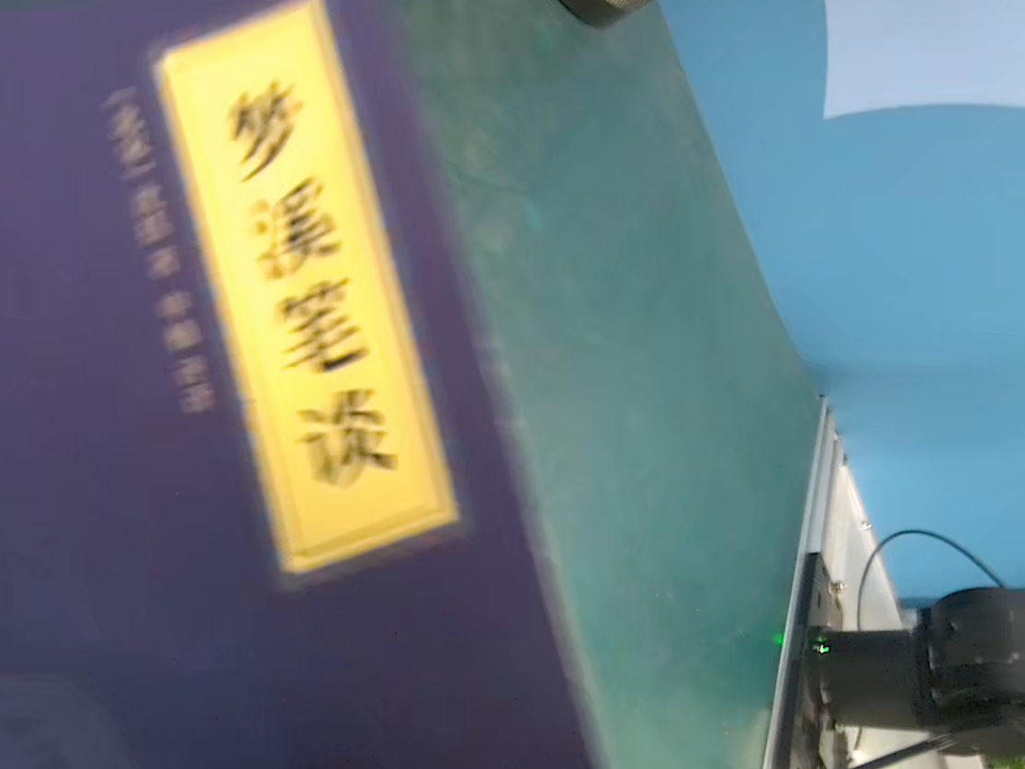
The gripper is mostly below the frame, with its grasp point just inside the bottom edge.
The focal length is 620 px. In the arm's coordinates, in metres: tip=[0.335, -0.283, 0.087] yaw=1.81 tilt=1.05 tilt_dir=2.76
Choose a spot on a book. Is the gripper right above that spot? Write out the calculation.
Book: pixel (39, 207)
Going straight down, the gripper lands at: (240, 719)
Error right in the image ~ -0.061 m
Error up in the image ~ 0.087 m
Image right, in the arm's axes = (cos(yaw), sin(yaw)) = (cos(1.81), sin(1.81)) = (-0.237, 0.972)
Image up, in the arm's axes = (-sin(yaw), cos(yaw)) = (-0.972, -0.237)
Move = error right * image right + error up * image up = -0.061 * (-0.237, 0.972) + 0.087 * (-0.972, -0.237) = (-0.070, -0.080) m
Target = tip + move = (0.335, -0.283) + (-0.070, -0.080) = (0.265, -0.363) m
Distance to move = sqrt((-0.070)**2 + (-0.080)**2) = 0.106 m
Lined up (within 0.02 m)? 0.106 >= 0.02, so no
